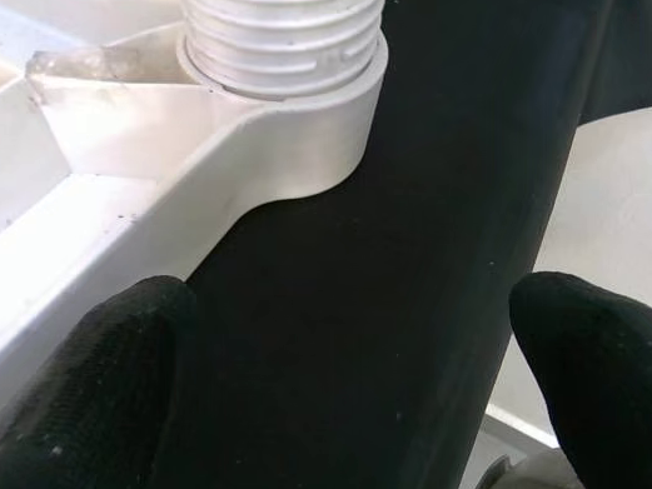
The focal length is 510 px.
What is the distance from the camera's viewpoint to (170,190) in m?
0.133

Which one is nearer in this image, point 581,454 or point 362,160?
point 581,454

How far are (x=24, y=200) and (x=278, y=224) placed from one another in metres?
0.096

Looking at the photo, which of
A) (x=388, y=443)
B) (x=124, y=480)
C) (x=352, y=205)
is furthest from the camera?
(x=352, y=205)

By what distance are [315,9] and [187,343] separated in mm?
98

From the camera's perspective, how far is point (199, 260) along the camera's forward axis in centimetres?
17.3

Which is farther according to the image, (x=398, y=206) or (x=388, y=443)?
(x=398, y=206)

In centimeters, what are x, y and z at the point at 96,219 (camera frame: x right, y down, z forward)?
(-8.6, -0.9, 18.9)

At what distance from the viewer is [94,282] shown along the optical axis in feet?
0.376

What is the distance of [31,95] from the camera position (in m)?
0.174

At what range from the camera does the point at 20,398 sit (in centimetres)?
6.7

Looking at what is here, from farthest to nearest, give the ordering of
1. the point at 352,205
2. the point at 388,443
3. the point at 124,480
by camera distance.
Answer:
the point at 352,205, the point at 388,443, the point at 124,480

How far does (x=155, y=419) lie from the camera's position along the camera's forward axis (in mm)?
79

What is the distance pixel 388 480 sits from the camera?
0.139 meters

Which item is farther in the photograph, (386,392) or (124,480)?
(386,392)

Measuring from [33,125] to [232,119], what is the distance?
80mm

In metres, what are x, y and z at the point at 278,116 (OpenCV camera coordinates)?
(-0.015, -0.040, 0.159)

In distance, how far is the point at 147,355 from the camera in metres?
0.075

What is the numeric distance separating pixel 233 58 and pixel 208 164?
0.108 ft

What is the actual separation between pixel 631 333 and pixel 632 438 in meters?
0.014

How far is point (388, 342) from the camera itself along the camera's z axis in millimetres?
166

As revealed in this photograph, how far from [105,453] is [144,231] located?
7.3 centimetres

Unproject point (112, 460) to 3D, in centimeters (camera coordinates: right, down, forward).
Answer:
(-2.7, 2.8, 6.5)
